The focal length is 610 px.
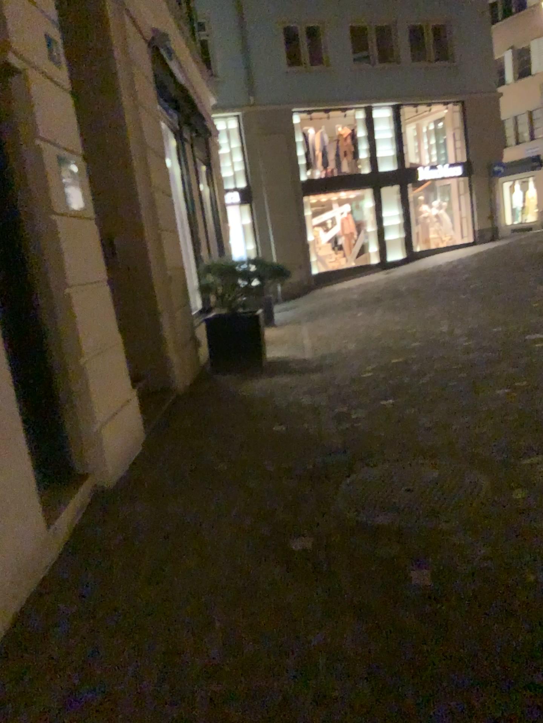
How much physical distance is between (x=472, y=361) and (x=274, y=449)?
6.47 ft

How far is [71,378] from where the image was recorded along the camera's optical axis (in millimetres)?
3232

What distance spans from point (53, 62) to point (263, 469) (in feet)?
8.17

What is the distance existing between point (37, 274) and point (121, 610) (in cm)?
174

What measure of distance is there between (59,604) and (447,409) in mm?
2542

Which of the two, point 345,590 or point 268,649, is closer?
point 268,649

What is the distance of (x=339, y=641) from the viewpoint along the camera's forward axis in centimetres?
189

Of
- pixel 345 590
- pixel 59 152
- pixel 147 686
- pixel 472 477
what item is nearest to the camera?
pixel 147 686

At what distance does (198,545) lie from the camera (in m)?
2.55

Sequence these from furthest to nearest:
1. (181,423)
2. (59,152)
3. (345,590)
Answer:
(181,423) → (59,152) → (345,590)

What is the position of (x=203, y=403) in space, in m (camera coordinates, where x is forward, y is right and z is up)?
(4.91, -0.54, -0.41)

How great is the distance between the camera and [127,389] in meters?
3.79

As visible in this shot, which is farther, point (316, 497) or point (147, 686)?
point (316, 497)

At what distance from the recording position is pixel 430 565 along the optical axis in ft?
7.24

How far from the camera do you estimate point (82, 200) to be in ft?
10.9

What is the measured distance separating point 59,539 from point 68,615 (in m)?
0.57

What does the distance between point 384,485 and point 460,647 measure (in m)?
1.16

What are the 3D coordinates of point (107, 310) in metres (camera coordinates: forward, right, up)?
(3.73, -1.00, 0.26)

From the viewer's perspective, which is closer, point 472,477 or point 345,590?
point 345,590

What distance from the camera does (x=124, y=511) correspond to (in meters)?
2.93

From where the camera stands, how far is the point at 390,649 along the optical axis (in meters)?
1.83

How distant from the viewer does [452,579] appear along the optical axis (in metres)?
2.10

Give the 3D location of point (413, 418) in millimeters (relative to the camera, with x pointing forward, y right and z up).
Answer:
(3795, 893, -404)
